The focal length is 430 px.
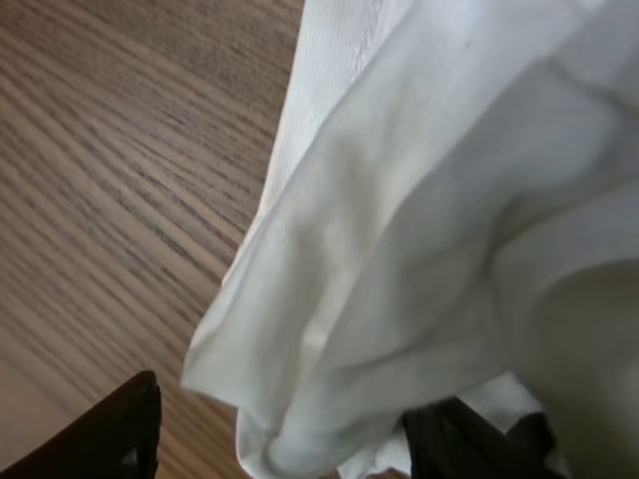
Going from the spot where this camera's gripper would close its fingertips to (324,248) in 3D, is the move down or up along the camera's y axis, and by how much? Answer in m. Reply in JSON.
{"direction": "up", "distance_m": 0.032}

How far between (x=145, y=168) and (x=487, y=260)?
7.9cm

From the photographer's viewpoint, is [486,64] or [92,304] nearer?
[486,64]

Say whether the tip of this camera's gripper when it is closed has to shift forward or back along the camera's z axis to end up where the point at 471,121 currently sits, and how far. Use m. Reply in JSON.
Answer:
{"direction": "back", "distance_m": 0.017}

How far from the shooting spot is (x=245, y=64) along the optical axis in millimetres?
85

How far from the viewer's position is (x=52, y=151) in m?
0.11

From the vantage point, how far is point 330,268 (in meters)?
0.10

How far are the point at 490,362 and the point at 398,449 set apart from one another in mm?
32

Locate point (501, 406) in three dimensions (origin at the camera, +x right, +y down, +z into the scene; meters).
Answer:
(0.040, 0.037, 0.098)

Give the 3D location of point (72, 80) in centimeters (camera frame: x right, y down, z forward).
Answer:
(-5.9, -3.8, 9.8)

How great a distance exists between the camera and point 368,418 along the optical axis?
0.331 ft

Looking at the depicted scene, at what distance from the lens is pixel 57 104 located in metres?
0.10

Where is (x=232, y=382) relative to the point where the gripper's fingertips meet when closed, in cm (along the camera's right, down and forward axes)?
(-1.5, 0.5, 2.0)

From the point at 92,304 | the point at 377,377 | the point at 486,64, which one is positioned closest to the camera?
the point at 486,64

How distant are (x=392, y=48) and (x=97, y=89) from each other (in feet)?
0.22

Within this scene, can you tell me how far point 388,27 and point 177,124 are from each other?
4.9 centimetres

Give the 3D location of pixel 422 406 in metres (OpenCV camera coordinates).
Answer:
(0.020, 0.033, 0.086)

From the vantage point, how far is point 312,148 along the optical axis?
3.47 inches

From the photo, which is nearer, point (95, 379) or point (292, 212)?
point (292, 212)

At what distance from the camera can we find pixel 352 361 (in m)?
0.10

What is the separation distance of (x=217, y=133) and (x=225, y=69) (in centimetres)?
1.3

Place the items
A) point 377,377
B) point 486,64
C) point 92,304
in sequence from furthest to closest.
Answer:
point 92,304 > point 377,377 > point 486,64

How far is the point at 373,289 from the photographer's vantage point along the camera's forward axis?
3.67 inches

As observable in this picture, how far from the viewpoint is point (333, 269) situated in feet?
0.31

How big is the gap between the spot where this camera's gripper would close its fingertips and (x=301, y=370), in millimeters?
11

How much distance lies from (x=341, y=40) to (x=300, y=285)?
51 millimetres

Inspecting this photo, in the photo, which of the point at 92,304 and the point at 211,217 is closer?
the point at 211,217
